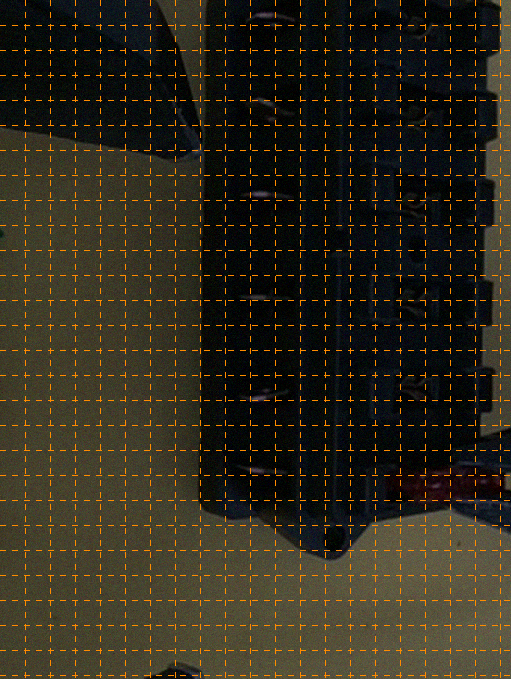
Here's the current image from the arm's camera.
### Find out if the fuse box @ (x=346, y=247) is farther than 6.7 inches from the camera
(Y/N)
N

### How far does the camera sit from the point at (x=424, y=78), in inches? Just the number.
5.1

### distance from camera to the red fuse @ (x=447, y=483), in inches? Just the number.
4.8

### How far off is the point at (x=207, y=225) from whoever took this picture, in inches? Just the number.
5.3

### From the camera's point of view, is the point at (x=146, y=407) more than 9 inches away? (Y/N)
N

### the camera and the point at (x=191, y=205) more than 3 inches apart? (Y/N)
Y

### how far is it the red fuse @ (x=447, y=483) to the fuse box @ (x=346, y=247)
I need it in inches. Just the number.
1.6

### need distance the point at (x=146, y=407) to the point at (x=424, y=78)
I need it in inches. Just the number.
2.9

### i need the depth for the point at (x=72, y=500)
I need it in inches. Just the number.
4.7

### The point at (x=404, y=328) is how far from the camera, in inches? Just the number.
5.0

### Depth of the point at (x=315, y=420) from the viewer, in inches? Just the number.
4.8

